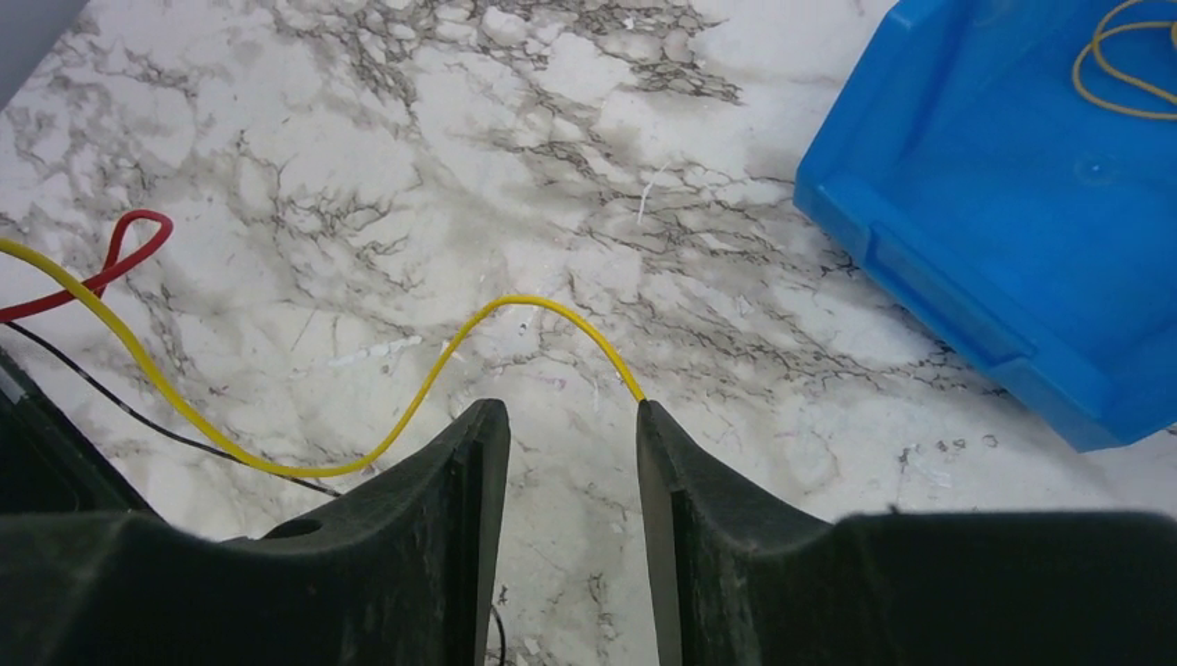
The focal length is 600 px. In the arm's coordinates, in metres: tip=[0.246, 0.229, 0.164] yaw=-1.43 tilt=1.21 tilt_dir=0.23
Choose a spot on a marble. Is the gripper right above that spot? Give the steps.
Marble: pixel (410, 158)
Where the gripper would land: (657, 474)
Gap right in the picture ~ -0.146 m
Gap up in the picture ~ 0.197 m
Picture right, in the arm's axes = (cos(yaw), sin(yaw)) = (cos(-1.43), sin(-1.43)) = (0.140, -0.990)
Picture up, in the arm's axes = (-sin(yaw), cos(yaw)) = (0.990, 0.140)
Move = gap right * picture right + gap up * picture up = -0.146 * (0.140, -0.990) + 0.197 * (0.990, 0.140) = (0.175, 0.172) m
Target = tip + move = (0.246, 0.229) + (0.175, 0.172) = (0.421, 0.401) m
Length of the move = sqrt(0.175**2 + 0.172**2) = 0.245 m
Lined up (within 0.02 m)? 0.245 >= 0.02, so no
